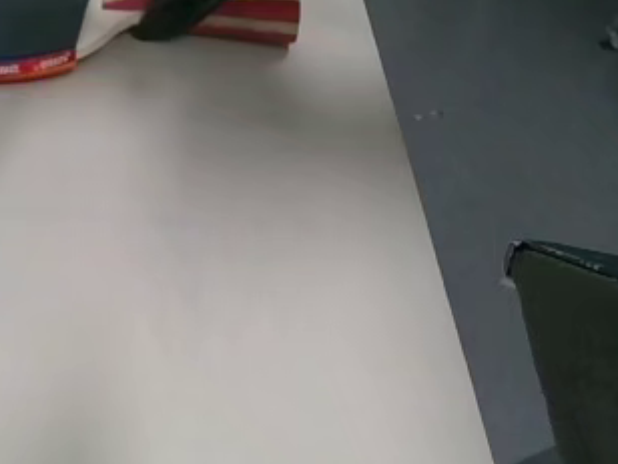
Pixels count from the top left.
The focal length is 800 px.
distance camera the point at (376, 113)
The point at (376, 113) sits about 37.0 cm away.
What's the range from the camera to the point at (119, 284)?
The point at (119, 284) sits about 26.5 cm away.
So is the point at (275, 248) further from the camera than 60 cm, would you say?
No.
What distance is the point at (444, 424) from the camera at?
I'd estimate 24.7 cm.
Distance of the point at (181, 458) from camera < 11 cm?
No.
